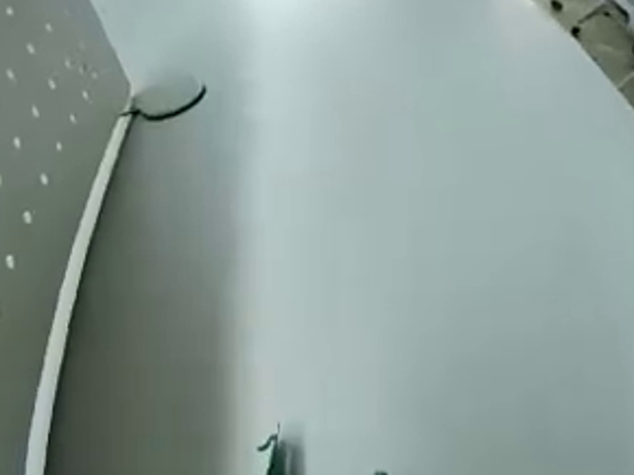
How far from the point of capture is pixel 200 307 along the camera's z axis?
7.80 inches

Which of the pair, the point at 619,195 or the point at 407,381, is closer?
the point at 407,381

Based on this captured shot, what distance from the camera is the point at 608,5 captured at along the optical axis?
182.6cm

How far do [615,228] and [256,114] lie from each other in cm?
21.6

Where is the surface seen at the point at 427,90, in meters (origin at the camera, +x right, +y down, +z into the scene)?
(0.070, -0.096, 0.282)

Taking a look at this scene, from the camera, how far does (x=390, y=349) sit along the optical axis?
0.573 ft

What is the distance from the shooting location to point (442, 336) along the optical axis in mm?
175

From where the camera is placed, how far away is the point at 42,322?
7.29 inches

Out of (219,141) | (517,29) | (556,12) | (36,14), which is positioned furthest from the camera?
(556,12)

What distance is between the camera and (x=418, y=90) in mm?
282

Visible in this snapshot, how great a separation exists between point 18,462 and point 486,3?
480 mm

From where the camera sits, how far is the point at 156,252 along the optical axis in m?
0.223

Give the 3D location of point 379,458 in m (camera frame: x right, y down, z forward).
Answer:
(0.023, 0.076, 0.148)

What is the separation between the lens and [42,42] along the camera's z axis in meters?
0.205

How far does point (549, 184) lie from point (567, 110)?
3.16 inches

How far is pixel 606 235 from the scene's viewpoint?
19.8 cm

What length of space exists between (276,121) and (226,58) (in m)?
0.110

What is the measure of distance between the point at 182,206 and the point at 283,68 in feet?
0.458

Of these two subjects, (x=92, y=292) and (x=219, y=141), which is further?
(x=219, y=141)

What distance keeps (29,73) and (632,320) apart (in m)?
0.307

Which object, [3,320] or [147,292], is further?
[147,292]

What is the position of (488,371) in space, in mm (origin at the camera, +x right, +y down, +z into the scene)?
(67, 48, 164)

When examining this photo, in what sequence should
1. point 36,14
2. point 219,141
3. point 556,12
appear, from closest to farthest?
point 36,14 < point 219,141 < point 556,12
